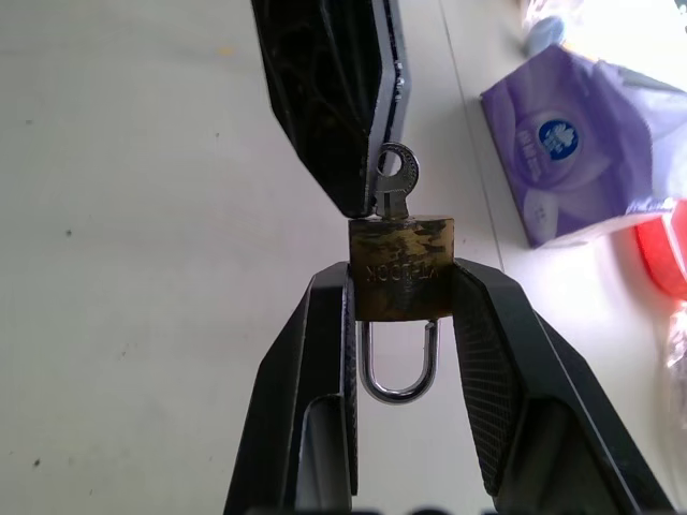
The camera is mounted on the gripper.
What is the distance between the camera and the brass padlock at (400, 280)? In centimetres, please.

about 9.4 centimetres

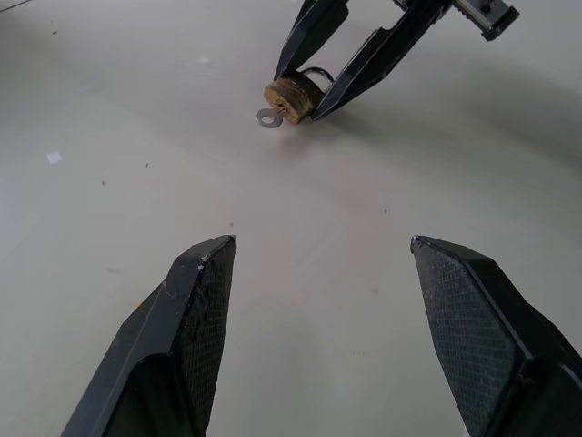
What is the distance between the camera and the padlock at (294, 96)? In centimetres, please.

about 19.5 centimetres

